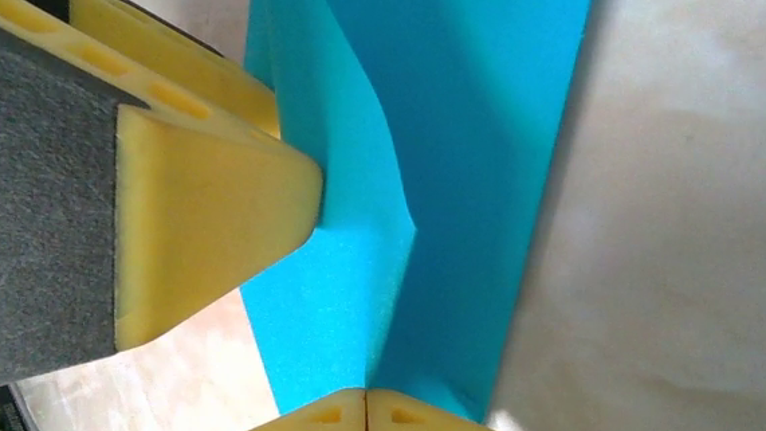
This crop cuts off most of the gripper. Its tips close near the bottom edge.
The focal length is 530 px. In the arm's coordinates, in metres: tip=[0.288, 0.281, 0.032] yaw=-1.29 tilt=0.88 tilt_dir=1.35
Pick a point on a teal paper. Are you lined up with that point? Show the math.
Teal paper: at (424, 14)
Where the gripper would land if it went straight down: (417, 394)
Offset right in the picture ≈ 0.002 m
Offset up in the picture ≈ 0.071 m
Picture right, in the arm's axes = (cos(yaw), sin(yaw)) = (cos(-1.29), sin(-1.29)) = (0.277, -0.961)
Picture up, in the arm's axes = (-sin(yaw), cos(yaw)) = (0.961, 0.277)
Move = offset right · picture right + offset up · picture up = 0.002 · (0.277, -0.961) + 0.071 · (0.961, 0.277) = (0.069, 0.018) m
Target = tip + move = (0.288, 0.281) + (0.069, 0.018) = (0.357, 0.299) m
Length of the move = √(0.069² + 0.018²) = 0.071 m
Lined up (within 0.02 m)? 0.071 ≥ 0.02, so no
